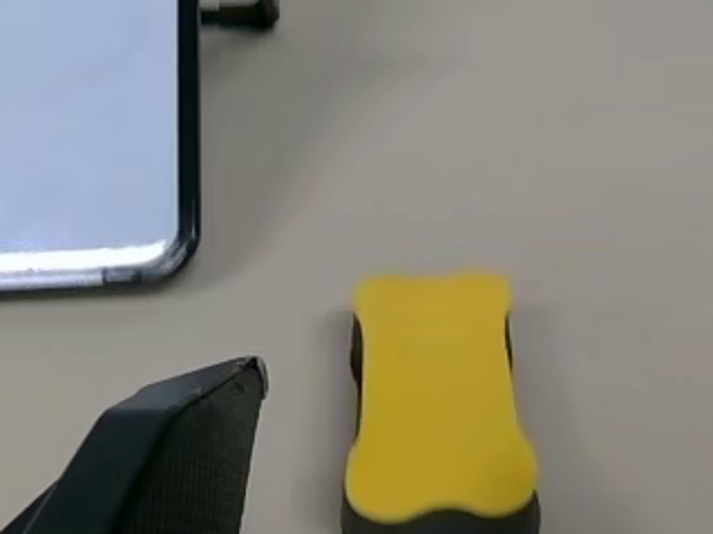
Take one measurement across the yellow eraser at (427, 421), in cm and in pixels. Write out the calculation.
Physical size ≈ 3.1 cm
Endpoints: (359, 424), (516, 419)
Size in the image = sqrt((516 - 359)^2 + (424 - 419)^2) = 157 px
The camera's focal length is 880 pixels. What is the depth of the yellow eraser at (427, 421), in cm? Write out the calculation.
Depth = focal length * physical size / size in the image = 880 * 3.1 / 157 = 17.4 cm
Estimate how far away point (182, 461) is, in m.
0.077
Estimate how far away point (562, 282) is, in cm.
23.3
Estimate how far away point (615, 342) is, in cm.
21.7
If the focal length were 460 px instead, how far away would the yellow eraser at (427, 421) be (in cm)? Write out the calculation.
Depth = focal length * physical size / size in the image = 460 * 3.1 / 157 = 9.1 cm
